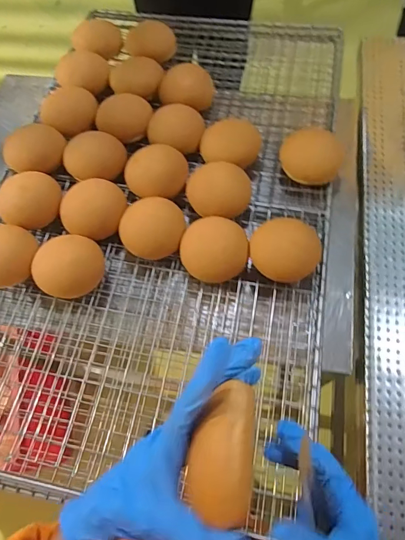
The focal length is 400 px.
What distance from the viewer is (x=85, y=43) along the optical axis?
2.547 feet

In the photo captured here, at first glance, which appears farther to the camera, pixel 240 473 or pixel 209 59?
pixel 209 59

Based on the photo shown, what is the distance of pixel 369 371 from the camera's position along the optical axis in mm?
542

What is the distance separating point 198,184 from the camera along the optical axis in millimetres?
602

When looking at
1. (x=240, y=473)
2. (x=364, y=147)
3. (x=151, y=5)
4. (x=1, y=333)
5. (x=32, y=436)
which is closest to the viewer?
(x=240, y=473)

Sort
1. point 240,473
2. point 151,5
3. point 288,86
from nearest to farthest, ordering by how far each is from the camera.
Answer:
point 240,473 → point 288,86 → point 151,5

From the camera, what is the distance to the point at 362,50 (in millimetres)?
809

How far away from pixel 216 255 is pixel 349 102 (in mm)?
431

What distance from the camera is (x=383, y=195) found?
0.652 m

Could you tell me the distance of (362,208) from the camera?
2.115 feet

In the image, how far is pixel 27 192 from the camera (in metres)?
0.600

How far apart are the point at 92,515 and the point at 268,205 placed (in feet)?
1.620

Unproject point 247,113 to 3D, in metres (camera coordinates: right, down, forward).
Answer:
(0.085, -0.296, 0.753)

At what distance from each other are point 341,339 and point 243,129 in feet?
1.170

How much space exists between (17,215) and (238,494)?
0.516 m

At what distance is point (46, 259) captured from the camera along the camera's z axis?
55.5 cm

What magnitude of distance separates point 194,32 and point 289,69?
0.688 feet

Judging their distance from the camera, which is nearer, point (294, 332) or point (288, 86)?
point (294, 332)

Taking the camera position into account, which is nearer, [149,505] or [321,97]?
[149,505]

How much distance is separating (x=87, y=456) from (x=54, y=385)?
0.330ft

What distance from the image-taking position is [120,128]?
67.5cm

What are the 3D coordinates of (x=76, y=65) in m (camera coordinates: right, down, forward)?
(-0.231, -0.377, 0.733)

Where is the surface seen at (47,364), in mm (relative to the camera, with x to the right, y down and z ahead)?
(-209, 128, 539)
